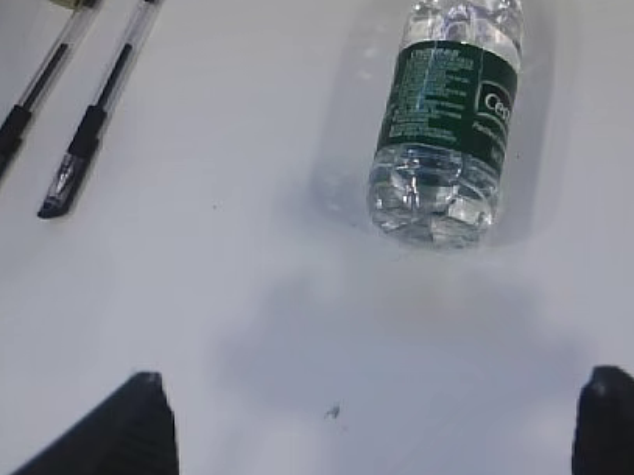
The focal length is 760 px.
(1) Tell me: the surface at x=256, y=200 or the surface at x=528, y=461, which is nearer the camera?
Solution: the surface at x=528, y=461
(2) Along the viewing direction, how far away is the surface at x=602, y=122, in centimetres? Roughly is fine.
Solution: ~38 centimetres
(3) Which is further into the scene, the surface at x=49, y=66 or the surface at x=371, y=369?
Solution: the surface at x=49, y=66
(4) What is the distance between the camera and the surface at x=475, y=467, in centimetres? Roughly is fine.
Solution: ~34 centimetres
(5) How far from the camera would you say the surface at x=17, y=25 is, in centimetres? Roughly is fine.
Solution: ~48 centimetres
